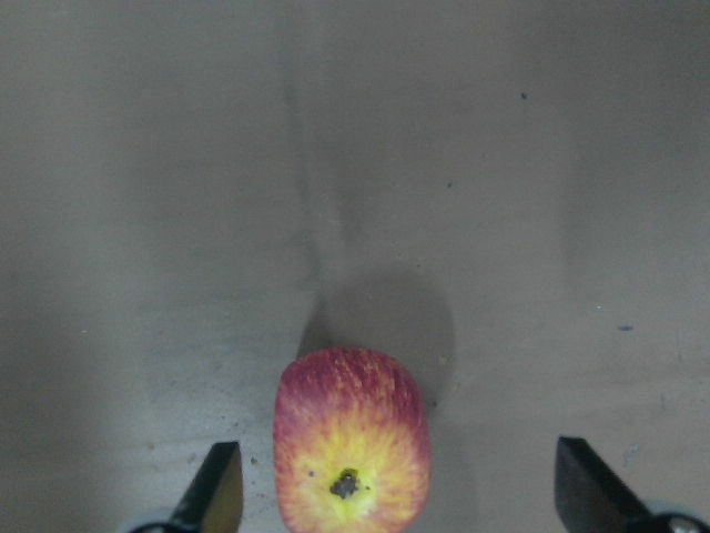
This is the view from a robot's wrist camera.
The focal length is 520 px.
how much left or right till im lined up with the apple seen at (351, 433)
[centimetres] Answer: Left by 1.4 centimetres
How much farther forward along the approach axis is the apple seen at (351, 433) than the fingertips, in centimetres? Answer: 1.2 centimetres
